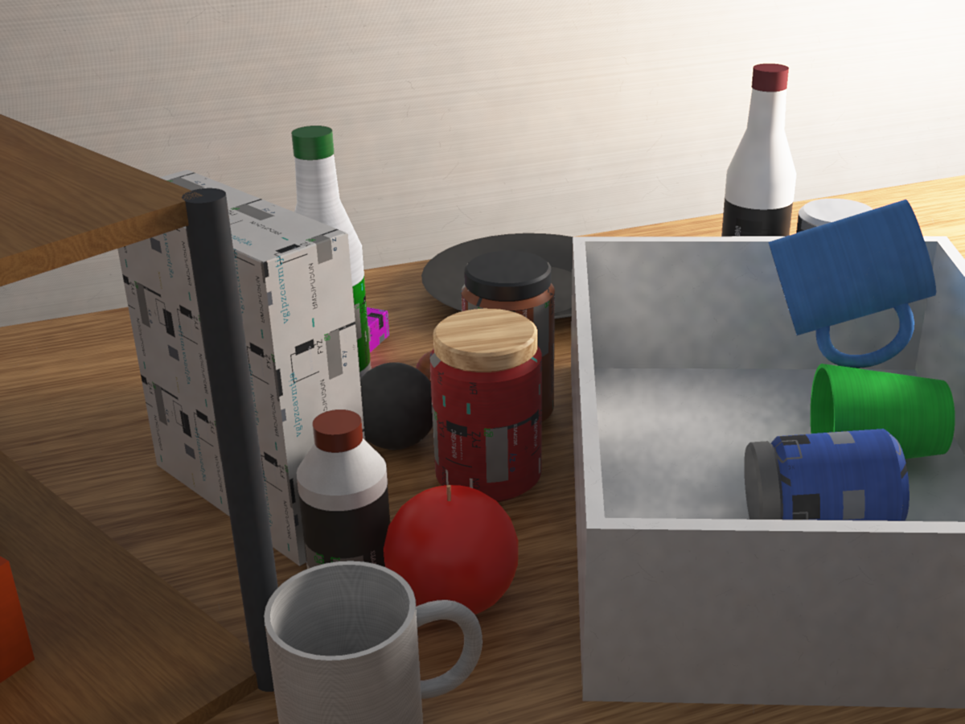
1. Please give distance of the cup at [884, 407] from the jar at [487, 402].
A. 58 cm B. 28 cm
B
2. The mug at [856, 276] and pixel [641, 70]: distance?
A. 194 cm B. 109 cm C. 62 cm
C
3. Say the depth of the mug at [856, 276].
A. 766 cm B. 364 cm C. 173 cm D. 82 cm
D
4. Now find how far pixel [302, 516] is from pixel [28, 283].
A. 105 cm B. 65 cm
B
5. What's the depth of the jar at [487, 402] in this frame?
A. 79 cm B. 41 cm C. 152 cm
A
6. Estimate how far from the lens pixel [302, 516] is.
A. 20 cm B. 39 cm C. 73 cm D. 140 cm
C
